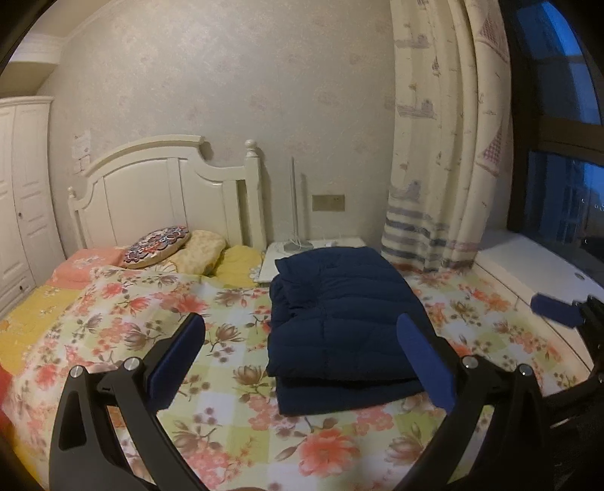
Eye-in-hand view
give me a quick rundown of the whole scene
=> A bed with a floral cover fills most of the view, with a dark blue folded padded item lying on it between the gripper's fingers. Behind it are a pale headboard, some pillows and a patterned wall. There's a white wardrobe on the left, and a curtain and a window on the right.
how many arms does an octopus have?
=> An octopus has eight arms.
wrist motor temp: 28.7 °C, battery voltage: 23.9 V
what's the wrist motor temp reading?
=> The wrist motor temperature is 28.7 °C.
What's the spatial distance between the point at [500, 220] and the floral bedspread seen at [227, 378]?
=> approx. 45.2 inches
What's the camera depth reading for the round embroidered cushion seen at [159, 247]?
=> approx. 36.2 inches
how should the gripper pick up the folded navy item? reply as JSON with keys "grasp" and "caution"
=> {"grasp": "pinch several layers together at a thick folded edge and lift slowly", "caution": "it is soft and may unfold, so support it from below if possible"}
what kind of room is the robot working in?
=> It's a bedroom.
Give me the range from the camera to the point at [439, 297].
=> approx. 19.9 inches
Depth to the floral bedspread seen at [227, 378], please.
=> approx. 13.1 inches
